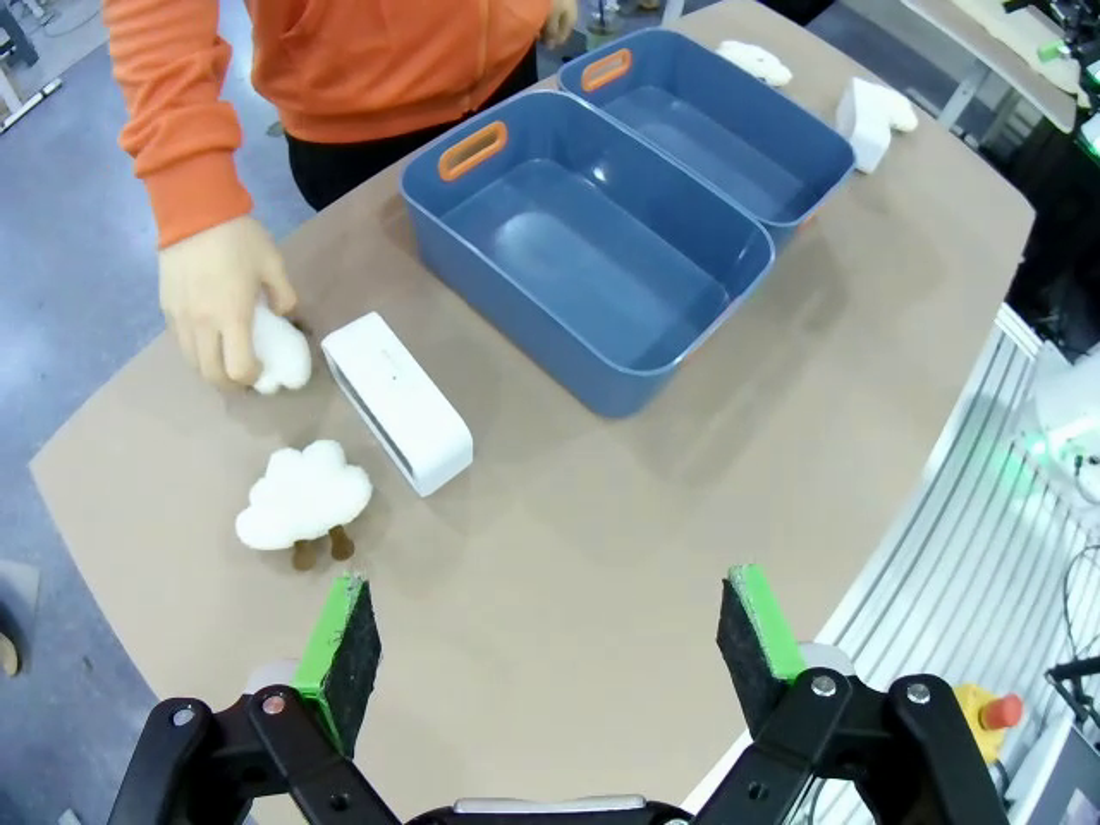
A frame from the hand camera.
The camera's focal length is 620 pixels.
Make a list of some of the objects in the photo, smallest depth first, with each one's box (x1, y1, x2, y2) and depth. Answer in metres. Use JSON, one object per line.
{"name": "white rectangular box", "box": [321, 313, 473, 497], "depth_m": 0.418}
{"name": "red emergency stop button", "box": [980, 694, 1023, 730], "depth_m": 0.476}
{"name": "blue plastic bin", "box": [402, 91, 773, 418], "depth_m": 0.566}
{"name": "blue plastic bin", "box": [560, 29, 854, 246], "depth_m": 0.647}
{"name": "white cloud plush toy", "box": [870, 84, 918, 132], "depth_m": 0.695}

